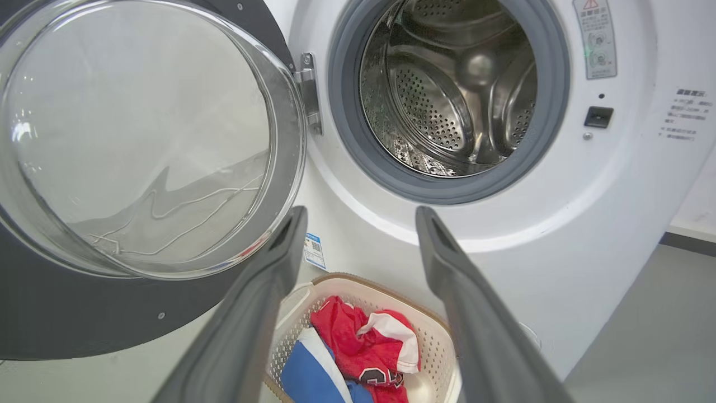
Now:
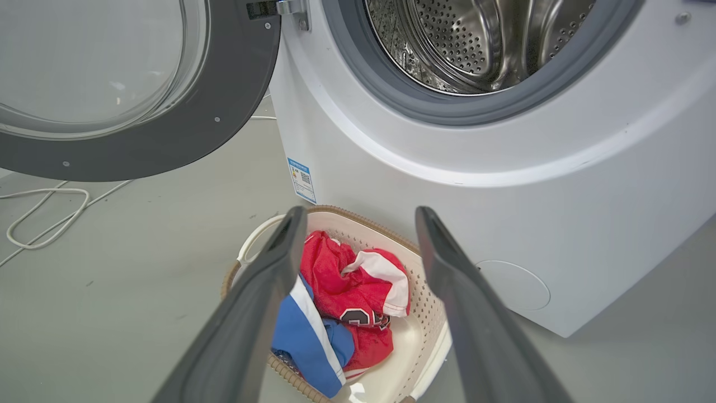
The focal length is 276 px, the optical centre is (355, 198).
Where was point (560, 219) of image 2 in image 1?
[535, 275]
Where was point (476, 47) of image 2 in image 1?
[452, 129]
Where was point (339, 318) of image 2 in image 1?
[358, 378]
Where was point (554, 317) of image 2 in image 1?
[549, 362]
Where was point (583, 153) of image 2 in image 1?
[542, 224]
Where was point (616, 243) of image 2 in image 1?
[583, 292]
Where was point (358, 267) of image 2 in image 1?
[371, 328]
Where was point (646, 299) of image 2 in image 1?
[632, 338]
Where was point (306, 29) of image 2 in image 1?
[320, 133]
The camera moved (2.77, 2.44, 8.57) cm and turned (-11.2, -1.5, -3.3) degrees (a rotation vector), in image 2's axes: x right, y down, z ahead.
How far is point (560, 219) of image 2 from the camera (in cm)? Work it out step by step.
Match in image 1: (535, 275)
Lens distortion: small
With the camera's turn undone = (535, 275) rotated by (11.2, 1.5, 3.3) degrees = (535, 230)
Disparity in x = 535 - 560 = -25 px
Pixels from centre = 535 - 355 = 180 px
Depth = (focal length * move right - pixels from centre * move ahead) / disparity = (276 * 2.77 - 180 * 8.57) / (-25) = (764.52 - 1542.6) / (-25) = -778.08 / (-25) = 31.1 cm
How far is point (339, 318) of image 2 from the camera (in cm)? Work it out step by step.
Match in image 1: (358, 378)
Lens distortion: small
With the camera's turn undone = (358, 378) rotated by (11.2, 1.5, 3.3) degrees = (357, 309)
Disparity in x = 357 - 339 = 18 px
Pixels from centre = 357 - 355 = 2 px
Depth = (focal length * move right - pixels from centre * move ahead) / disparity = (276 * 2.77 - 2 * 8.57) / 18 = (764.52 - 17.14) / 18 = 747.38 / 18 = 41.5 cm
